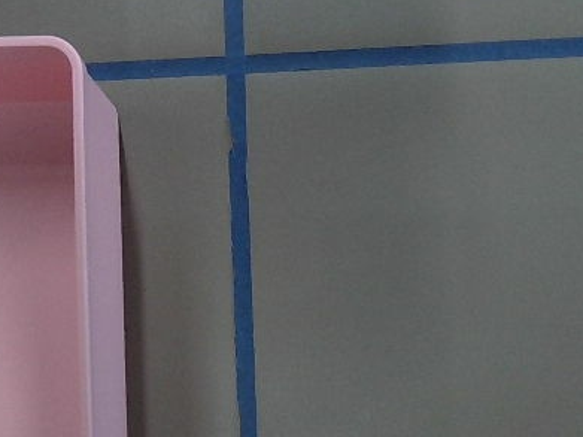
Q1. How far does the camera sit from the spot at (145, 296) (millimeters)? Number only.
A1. 369

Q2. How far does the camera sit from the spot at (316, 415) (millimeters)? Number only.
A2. 375

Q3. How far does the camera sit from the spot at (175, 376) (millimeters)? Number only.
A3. 371

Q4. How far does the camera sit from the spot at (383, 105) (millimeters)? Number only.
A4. 371

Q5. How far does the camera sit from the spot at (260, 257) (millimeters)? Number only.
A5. 371

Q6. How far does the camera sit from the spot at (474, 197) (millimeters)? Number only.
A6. 375

